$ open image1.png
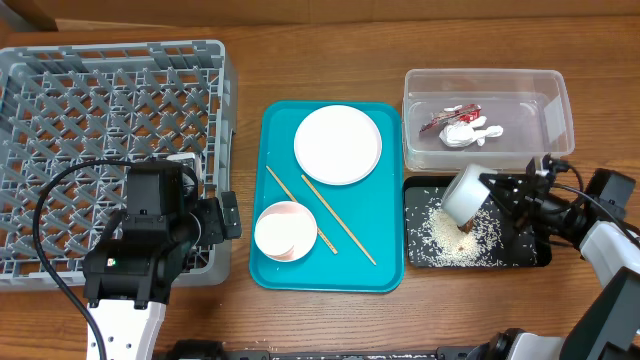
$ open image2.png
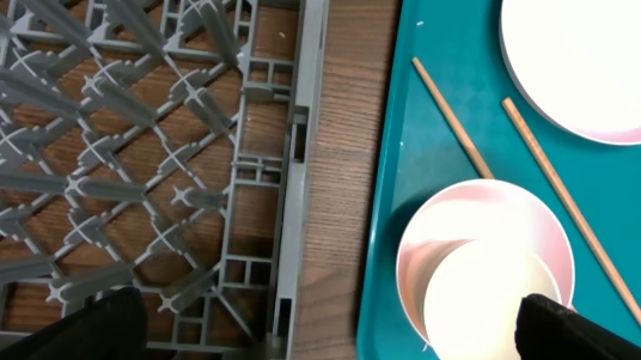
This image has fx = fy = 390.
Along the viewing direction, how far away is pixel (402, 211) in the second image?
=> The z-distance from the camera to pixel (402, 211) in the second image is 12 inches.
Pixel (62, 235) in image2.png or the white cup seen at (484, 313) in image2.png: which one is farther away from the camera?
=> Ranking pixel (62, 235) in image2.png and the white cup seen at (484, 313) in image2.png by depth, the farther comes out as pixel (62, 235) in image2.png.
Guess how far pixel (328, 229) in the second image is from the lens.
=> Pixel (328, 229) in the second image sits 12 inches from the camera.
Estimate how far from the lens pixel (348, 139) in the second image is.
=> The distance from the camera to pixel (348, 139) in the second image is 12 inches.
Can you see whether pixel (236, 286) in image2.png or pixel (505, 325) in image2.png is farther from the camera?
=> Of pixel (236, 286) in image2.png and pixel (505, 325) in image2.png, the one farther from the camera is pixel (236, 286) in image2.png.
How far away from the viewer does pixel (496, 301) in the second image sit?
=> Pixel (496, 301) in the second image lies at roughly 8 inches from the camera.
